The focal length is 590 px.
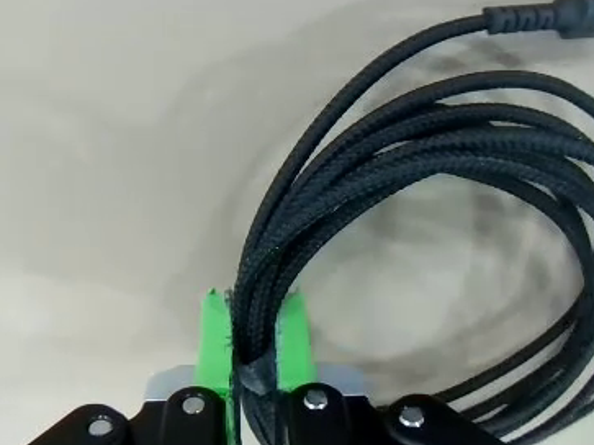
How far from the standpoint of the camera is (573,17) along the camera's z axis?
14.2 centimetres

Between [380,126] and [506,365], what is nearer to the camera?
[380,126]

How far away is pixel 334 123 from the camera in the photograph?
0.489 ft

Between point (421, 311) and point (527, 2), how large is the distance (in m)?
0.10

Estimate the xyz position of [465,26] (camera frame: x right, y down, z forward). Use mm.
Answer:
(44, -49, 143)

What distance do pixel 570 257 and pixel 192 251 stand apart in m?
0.12

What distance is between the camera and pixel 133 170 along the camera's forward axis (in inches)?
6.29

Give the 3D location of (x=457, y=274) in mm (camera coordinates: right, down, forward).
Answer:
(50, 16, 179)

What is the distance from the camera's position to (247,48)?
0.492 ft

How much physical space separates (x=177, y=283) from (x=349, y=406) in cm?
7.8

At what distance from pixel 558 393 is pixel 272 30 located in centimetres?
14.1

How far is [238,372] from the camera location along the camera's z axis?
14.9 cm

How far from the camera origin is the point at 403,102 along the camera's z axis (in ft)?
0.45

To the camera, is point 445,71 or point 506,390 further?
point 506,390

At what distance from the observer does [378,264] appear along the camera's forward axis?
17.6cm

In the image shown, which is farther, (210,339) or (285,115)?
(285,115)

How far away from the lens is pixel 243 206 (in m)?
0.17
